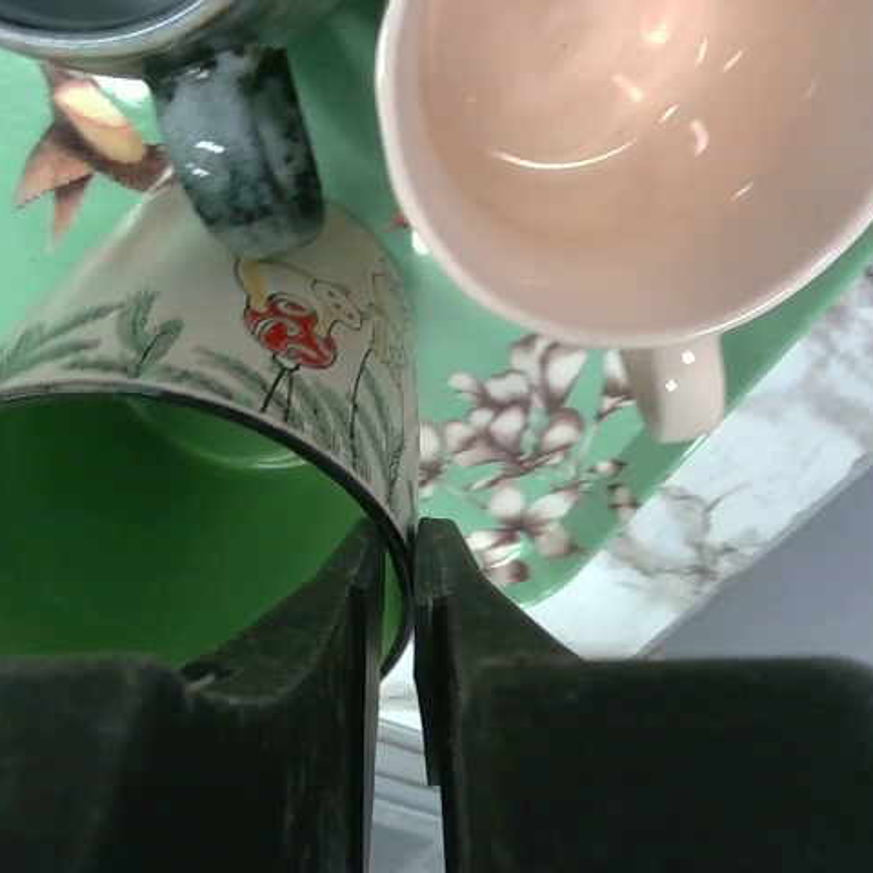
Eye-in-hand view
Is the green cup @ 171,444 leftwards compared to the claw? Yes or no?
Yes
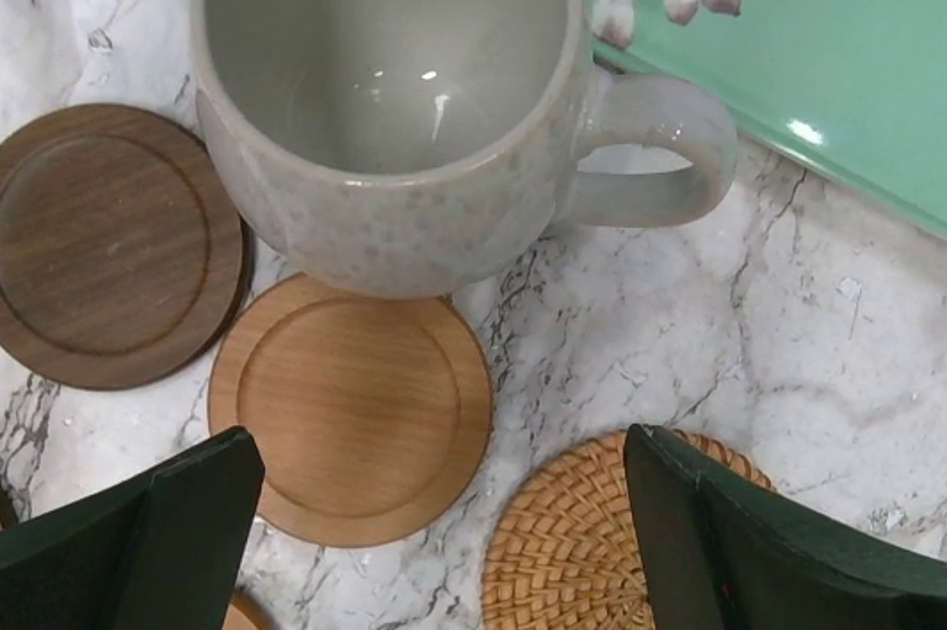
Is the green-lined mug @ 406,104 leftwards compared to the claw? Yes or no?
Yes
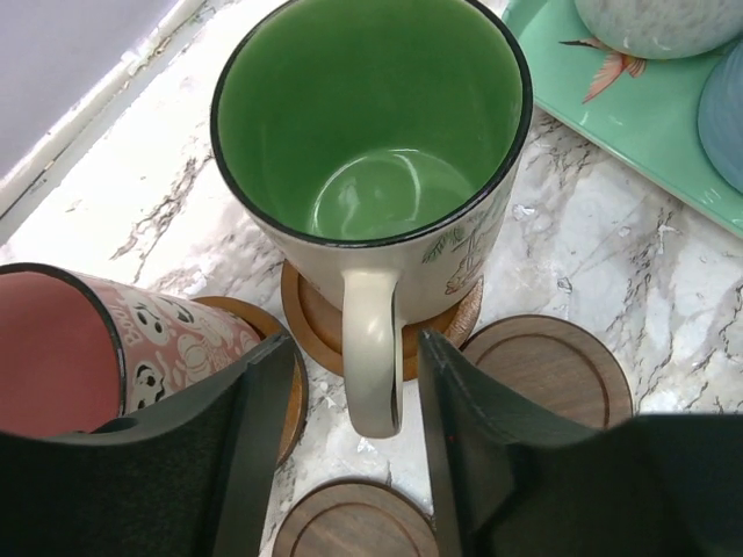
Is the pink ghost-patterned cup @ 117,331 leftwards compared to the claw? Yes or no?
Yes
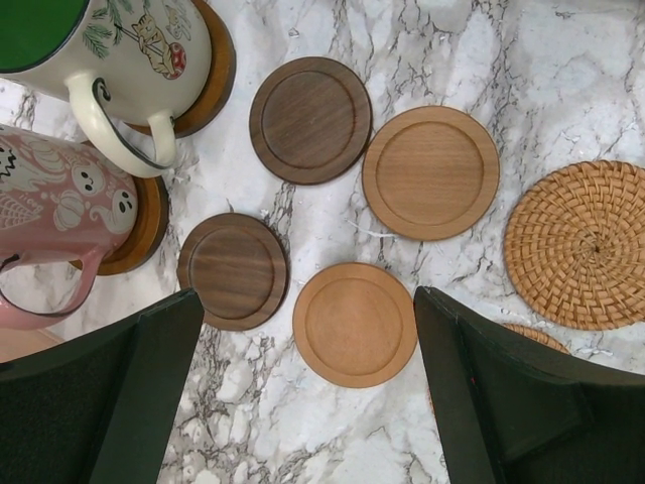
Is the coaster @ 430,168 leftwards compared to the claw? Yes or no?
No
